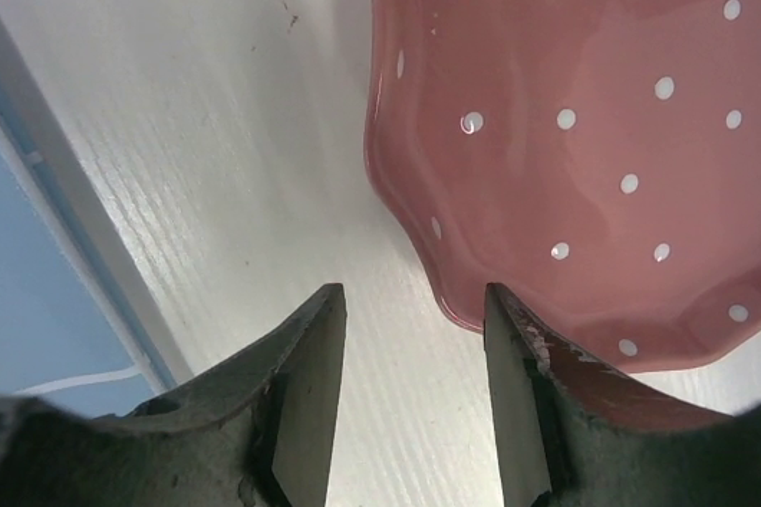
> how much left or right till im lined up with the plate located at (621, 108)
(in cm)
Right 6.5 cm
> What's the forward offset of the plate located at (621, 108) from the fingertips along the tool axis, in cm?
5.7 cm
